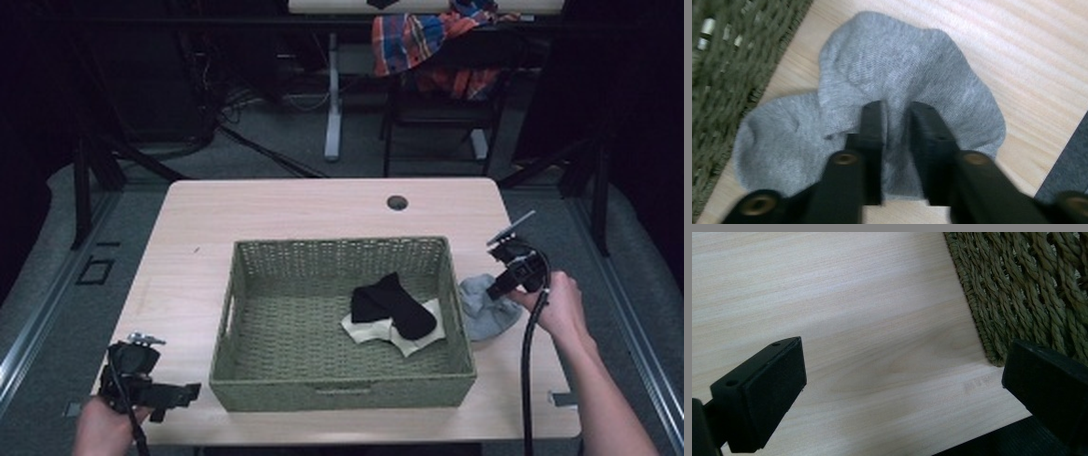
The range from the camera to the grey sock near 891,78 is 106 millimetres.
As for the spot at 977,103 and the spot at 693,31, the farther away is the spot at 977,103.
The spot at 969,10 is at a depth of 157 millimetres.
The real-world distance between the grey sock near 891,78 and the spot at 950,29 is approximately 75 millimetres.
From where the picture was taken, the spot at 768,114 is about 143 millimetres away.
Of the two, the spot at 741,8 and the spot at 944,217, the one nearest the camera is the spot at 741,8.
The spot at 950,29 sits 158 millimetres from the camera.
